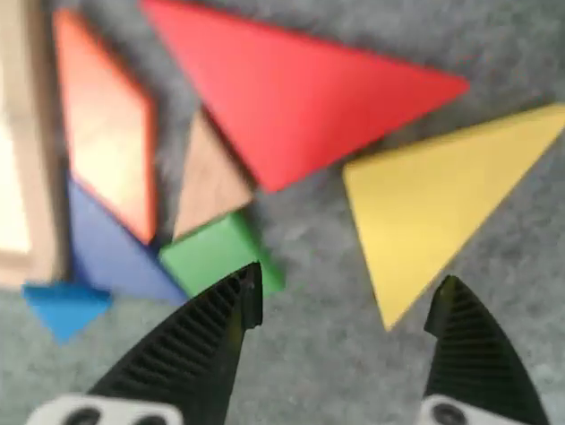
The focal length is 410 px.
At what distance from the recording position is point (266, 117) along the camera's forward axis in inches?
4.83

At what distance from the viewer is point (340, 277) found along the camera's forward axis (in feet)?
0.518

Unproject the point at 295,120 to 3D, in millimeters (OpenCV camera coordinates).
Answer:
(4, -28, 123)

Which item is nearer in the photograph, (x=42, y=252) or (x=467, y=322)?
(x=467, y=322)

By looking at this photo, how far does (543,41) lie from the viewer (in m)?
0.115

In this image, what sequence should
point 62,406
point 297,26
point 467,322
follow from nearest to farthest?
1. point 62,406
2. point 467,322
3. point 297,26

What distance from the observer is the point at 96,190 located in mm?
138

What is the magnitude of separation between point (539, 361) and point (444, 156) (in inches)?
4.37

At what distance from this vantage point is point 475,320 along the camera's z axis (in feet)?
0.316

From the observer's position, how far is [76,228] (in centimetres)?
14.6

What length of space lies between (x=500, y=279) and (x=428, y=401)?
0.098 m

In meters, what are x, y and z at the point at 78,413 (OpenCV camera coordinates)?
(-0.036, 0.035, 0.071)

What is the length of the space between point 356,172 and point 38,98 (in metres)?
0.101

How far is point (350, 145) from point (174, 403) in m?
0.085

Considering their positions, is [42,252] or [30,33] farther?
[42,252]

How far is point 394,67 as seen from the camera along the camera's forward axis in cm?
11.4

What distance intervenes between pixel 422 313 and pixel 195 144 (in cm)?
10.9

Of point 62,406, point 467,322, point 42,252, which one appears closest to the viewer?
point 62,406

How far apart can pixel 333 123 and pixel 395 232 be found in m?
0.044

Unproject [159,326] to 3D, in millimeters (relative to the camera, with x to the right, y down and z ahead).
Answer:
(-28, 27, 95)

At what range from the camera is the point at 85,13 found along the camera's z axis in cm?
11.9

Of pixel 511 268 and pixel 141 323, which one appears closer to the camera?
pixel 511 268

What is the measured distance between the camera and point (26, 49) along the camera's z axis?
116 millimetres
